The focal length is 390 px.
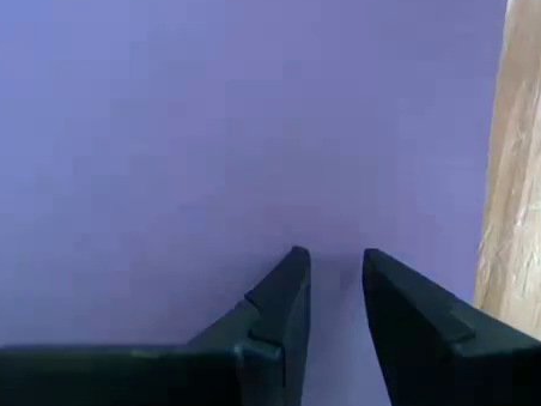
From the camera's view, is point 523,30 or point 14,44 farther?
point 523,30

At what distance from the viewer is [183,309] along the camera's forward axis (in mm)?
100

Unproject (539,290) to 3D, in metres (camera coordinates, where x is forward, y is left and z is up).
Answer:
(0.127, -0.094, -0.031)

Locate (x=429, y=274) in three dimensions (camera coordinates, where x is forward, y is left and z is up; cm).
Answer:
(11.2, -4.7, -2.1)

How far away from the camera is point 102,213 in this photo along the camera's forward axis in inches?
3.92

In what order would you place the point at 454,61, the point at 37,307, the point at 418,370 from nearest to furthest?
the point at 418,370
the point at 37,307
the point at 454,61

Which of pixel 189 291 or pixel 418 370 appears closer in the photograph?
pixel 418 370

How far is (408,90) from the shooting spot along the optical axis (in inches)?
4.73

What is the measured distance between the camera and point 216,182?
10.5cm

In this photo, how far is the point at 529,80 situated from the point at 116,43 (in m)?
0.15

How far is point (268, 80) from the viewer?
0.11 meters

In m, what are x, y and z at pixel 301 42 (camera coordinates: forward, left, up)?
(0.117, -0.009, 0.048)

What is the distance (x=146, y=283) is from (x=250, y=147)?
44 mm

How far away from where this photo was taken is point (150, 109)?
0.345 feet

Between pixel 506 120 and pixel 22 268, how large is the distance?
0.16 meters

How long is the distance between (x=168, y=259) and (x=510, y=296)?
0.364ft

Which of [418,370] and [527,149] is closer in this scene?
[418,370]

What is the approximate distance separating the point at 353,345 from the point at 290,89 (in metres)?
0.07

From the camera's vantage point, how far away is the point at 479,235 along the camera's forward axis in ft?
0.39

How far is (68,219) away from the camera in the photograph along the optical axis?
9.8cm

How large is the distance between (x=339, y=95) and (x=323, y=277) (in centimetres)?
5.4

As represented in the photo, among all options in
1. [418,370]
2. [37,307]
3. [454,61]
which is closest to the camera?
[418,370]

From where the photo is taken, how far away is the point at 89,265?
3.84 inches
